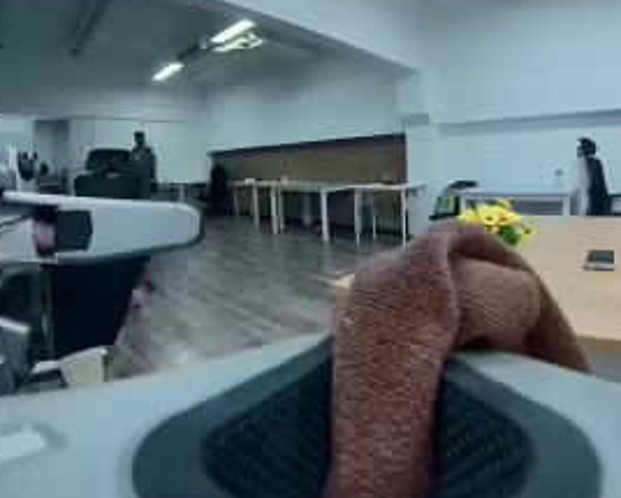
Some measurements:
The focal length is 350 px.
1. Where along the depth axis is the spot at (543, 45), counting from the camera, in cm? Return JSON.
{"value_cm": 257.9}
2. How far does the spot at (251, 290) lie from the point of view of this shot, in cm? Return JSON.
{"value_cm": 292.6}
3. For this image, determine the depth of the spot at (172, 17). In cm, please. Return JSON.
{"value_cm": 432.5}
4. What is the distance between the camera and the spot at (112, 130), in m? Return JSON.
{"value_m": 5.659}
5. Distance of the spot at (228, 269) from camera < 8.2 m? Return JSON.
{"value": true}
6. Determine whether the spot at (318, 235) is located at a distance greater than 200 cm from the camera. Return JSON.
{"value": true}
